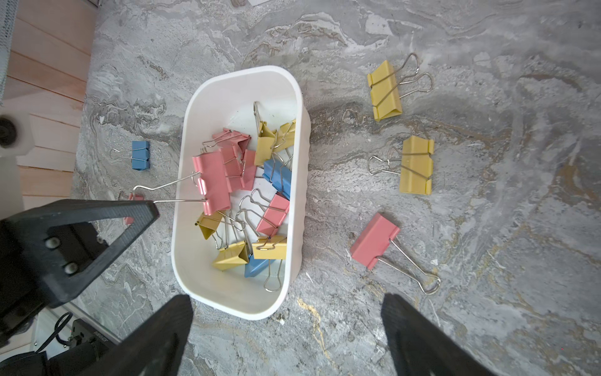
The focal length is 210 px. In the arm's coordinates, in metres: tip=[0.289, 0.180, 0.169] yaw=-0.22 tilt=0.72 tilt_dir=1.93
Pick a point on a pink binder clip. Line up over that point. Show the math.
Pink binder clip: pixel (211, 184)
Spot straight below the gripper: (348, 251)
Error right in the image ≈ -0.100 m
Error up in the image ≈ 0.062 m
Image right, in the arm's axes = (cos(yaw), sin(yaw)) = (cos(-0.22), sin(-0.22)) = (0.976, -0.218)
Image up, in the arm's axes = (-sin(yaw), cos(yaw)) = (0.218, 0.976)
Move = error right × image right + error up × image up = -0.100 × (0.976, -0.218) + 0.062 × (0.218, 0.976) = (-0.084, 0.082) m
New position = tip + move = (0.289, 0.180) + (-0.084, 0.082) = (0.205, 0.262) m
Distance to move = √((-0.084)² + 0.082²) = 0.117 m
Already lined up (within 0.02 m)? 0.117 ≥ 0.02, so no
